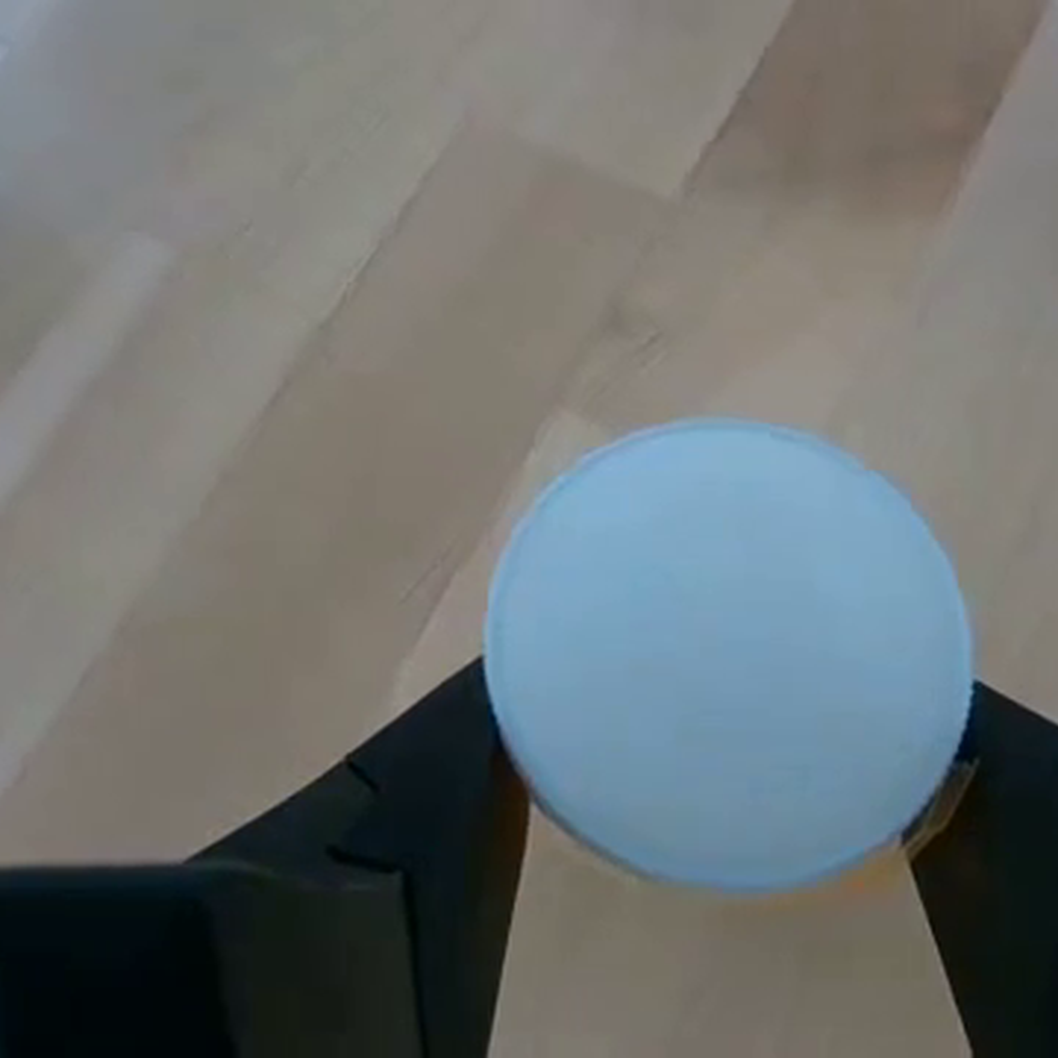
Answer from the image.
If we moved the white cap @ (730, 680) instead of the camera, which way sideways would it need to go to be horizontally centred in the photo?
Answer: left
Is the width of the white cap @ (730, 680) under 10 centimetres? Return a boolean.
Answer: true
